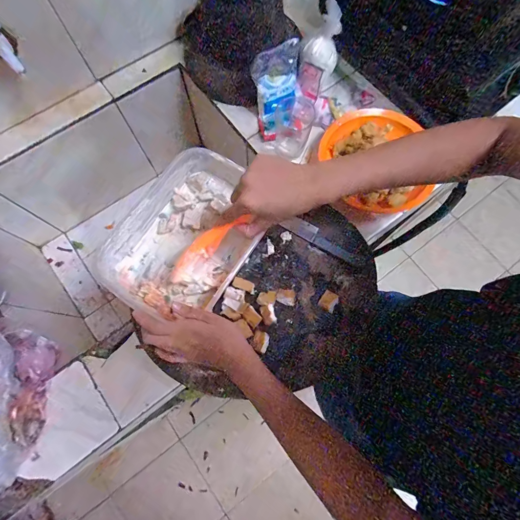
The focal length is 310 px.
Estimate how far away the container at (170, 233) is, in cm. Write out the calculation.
Opposite edges: (236, 164), (134, 309)
Actual size ≈ 26.4 cm
Apparent size = √((236 - 134)² + (309 - 164)²) = 177 px
Depth = focal length · actual size / apparent size = 310 · 26.4 / 177 = 46.2 cm
